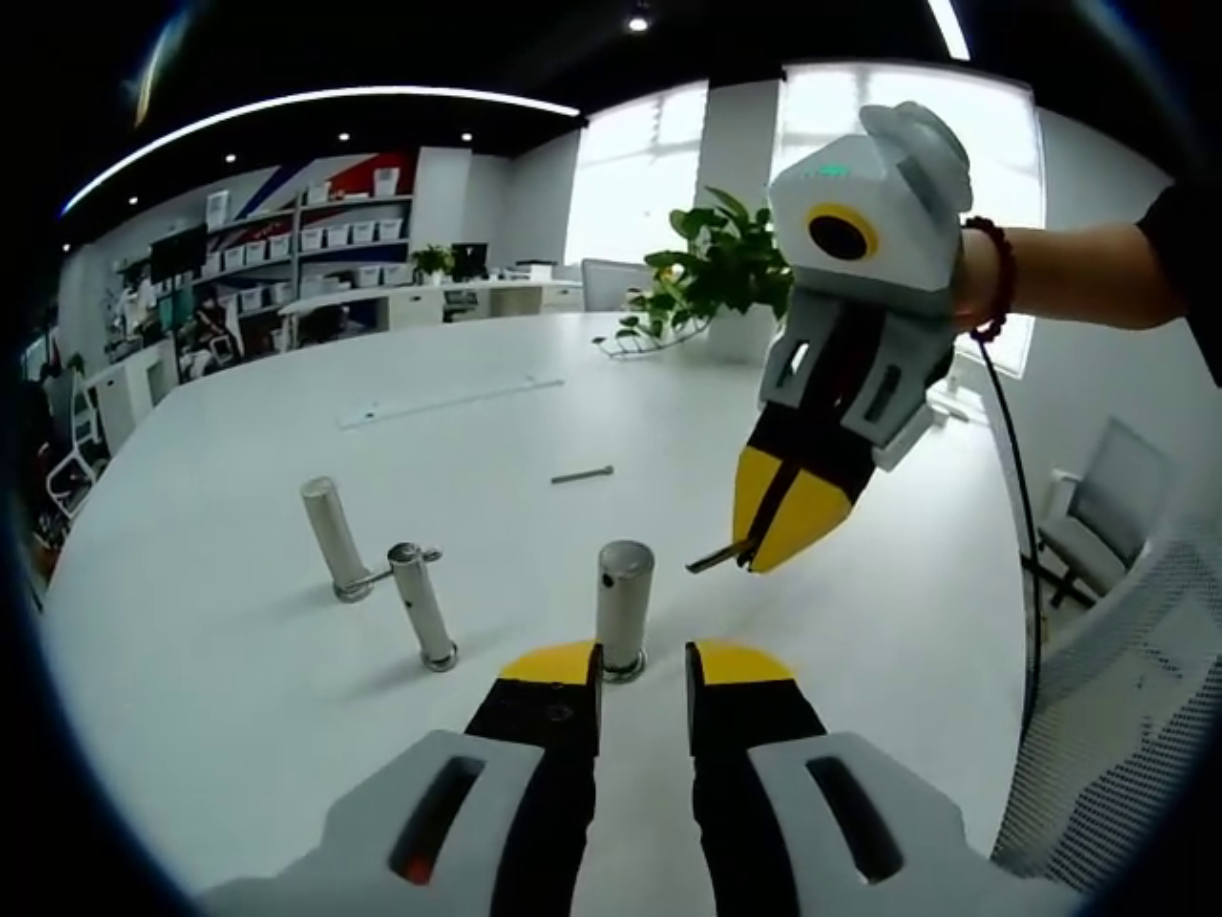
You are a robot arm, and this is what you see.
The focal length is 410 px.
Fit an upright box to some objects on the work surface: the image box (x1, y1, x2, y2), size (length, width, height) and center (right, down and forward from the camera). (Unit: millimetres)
- silver metal cylinder: [388, 543, 458, 672]; [18, 11, 64]; [-74, 63, 142] mm

